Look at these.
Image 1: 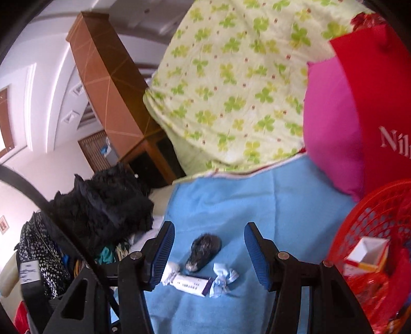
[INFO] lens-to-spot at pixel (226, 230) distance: 43.8 cm
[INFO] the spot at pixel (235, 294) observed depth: 22.9 cm
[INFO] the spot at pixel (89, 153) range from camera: 370.0 cm
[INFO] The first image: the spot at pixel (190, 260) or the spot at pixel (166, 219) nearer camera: the spot at pixel (190, 260)
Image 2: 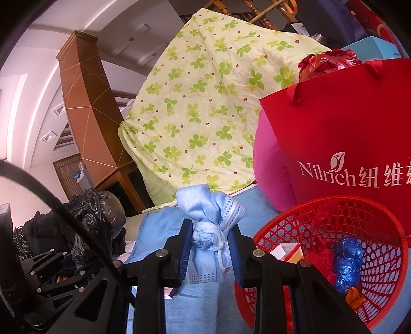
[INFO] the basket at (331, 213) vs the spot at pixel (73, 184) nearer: the basket at (331, 213)
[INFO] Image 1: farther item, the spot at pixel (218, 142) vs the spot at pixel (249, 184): the spot at pixel (218, 142)
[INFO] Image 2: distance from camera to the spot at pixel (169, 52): 89.9 cm
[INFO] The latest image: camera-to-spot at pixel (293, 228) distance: 24.1 cm
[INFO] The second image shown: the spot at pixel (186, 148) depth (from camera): 105.2 cm
